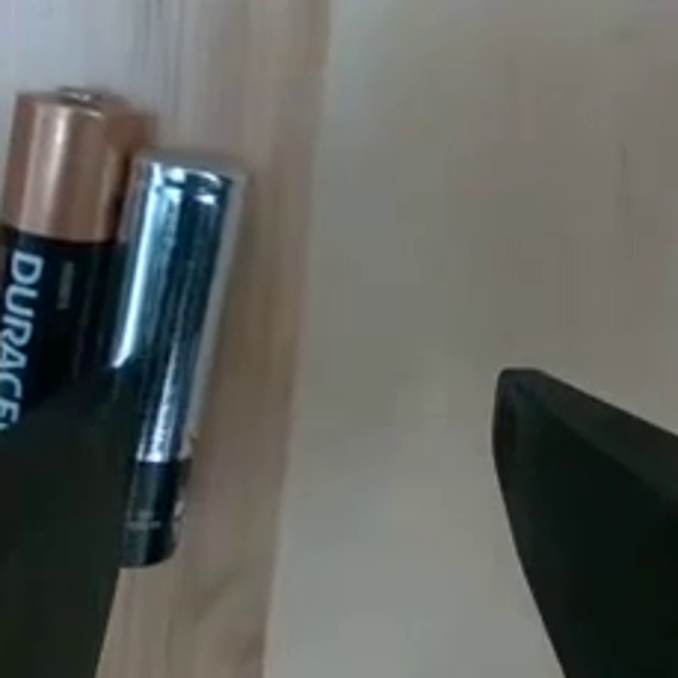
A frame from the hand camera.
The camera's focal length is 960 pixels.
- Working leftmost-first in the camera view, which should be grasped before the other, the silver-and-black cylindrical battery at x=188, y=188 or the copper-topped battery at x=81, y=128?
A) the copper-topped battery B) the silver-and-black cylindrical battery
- A
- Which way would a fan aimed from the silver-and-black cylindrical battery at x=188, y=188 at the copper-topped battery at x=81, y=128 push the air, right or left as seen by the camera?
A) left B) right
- A
